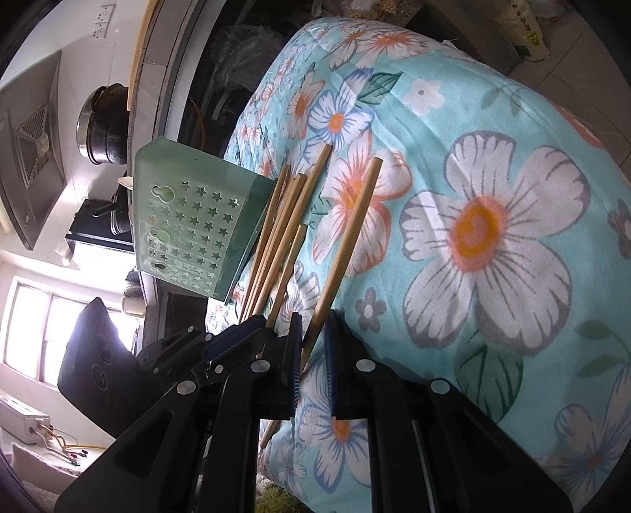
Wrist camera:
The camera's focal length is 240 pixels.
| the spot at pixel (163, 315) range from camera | 1.104 meters. |
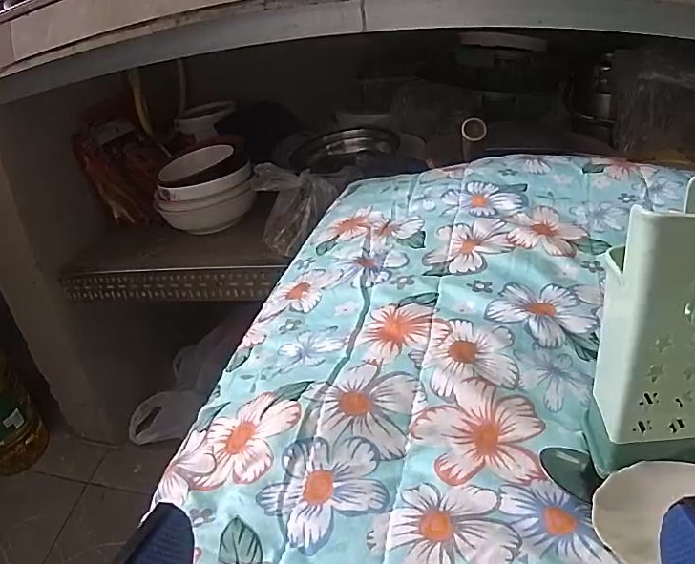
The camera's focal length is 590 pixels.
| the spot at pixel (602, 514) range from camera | 0.237 meters. |
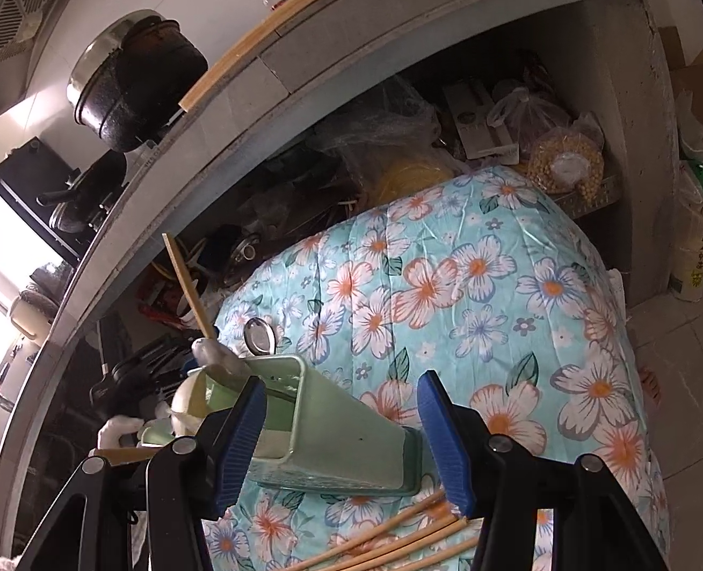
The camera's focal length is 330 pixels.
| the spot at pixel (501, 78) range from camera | 0.600 meters. |
